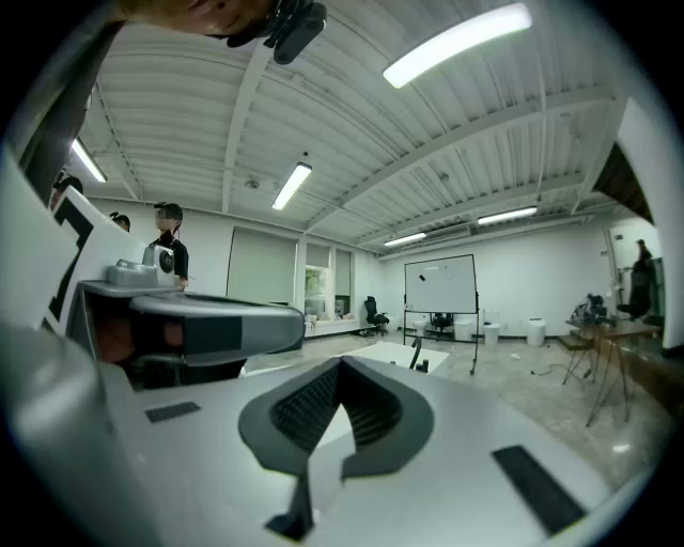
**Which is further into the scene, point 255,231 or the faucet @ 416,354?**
point 255,231

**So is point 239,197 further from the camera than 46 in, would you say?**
yes

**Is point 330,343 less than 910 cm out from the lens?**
yes

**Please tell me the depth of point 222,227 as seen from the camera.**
291.6 cm

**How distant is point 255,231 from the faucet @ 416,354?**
386.4 cm

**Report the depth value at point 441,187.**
229.0 cm

